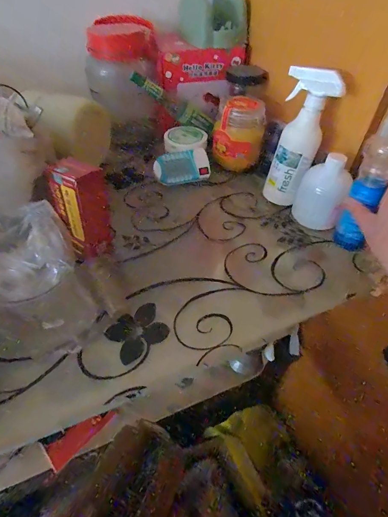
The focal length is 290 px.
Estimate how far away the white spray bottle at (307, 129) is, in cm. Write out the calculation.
Opposite edges: (320, 68), (289, 205)
Real size ≈ 24.4 cm
Size in the image = √((320 − 289)² + (205 − 68)²) = 140 px
Distance from the camera = focal length × real size / size in the image = 290 × 24.4 / 140 = 50.5 cm
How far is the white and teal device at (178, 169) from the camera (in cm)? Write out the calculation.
Opposite edges: (153, 172), (209, 163)
Real size ≈ 12.0 cm
Size in the image = √((209 − 153)² + (172 − 163)²) = 57 px
Distance from the camera = focal length × real size / size in the image = 290 × 12.0 / 57 = 61.1 cm
